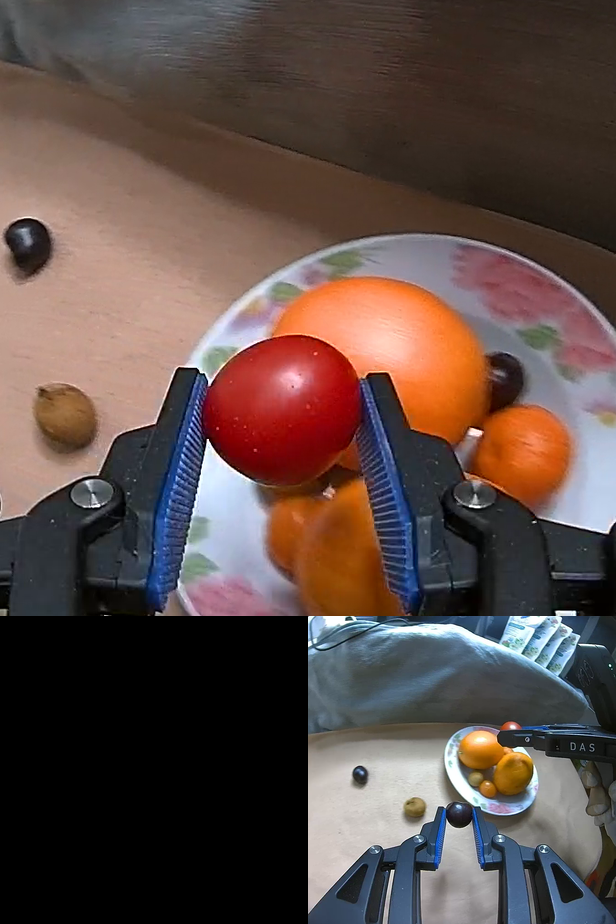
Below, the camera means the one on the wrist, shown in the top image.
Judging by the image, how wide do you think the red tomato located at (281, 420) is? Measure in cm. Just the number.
3.3
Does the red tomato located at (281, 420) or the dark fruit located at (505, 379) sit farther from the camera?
dark fruit
